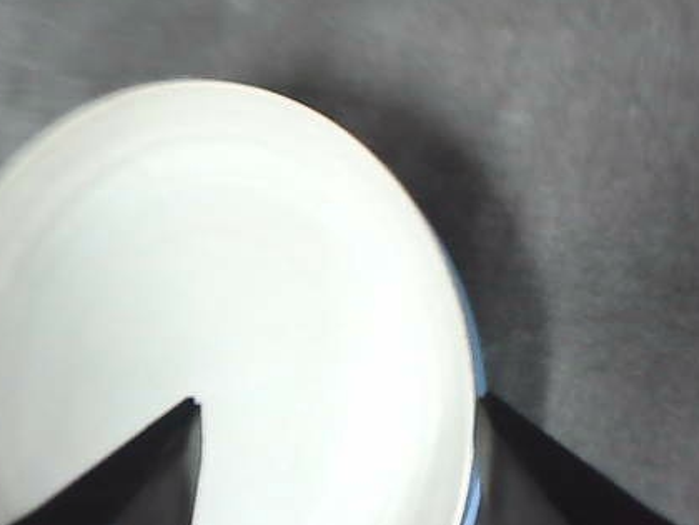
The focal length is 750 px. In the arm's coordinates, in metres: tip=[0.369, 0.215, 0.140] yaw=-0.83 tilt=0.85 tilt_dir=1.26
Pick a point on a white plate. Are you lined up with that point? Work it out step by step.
White plate: pixel (193, 239)
Spot straight below the gripper: (521, 460)
Error right in the picture ≈ -0.108 m
Error up in the picture ≈ 0.078 m
Picture right, in the arm's axes = (cos(yaw), sin(yaw)) = (cos(-0.83), sin(-0.83)) = (0.675, -0.738)
Picture up, in the arm's axes = (-sin(yaw), cos(yaw)) = (0.738, 0.675)
Move = error right × picture right + error up × picture up = -0.108 × (0.675, -0.738) + 0.078 × (0.738, 0.675) = (-0.015, 0.132) m
Goal = tip + move = (0.369, 0.215) + (-0.015, 0.132) = (0.354, 0.347) m
Length of the move = √((-0.015)² + 0.132²) = 0.133 m
Lined up (within 0.02 m)? 0.133 ≥ 0.02, so no
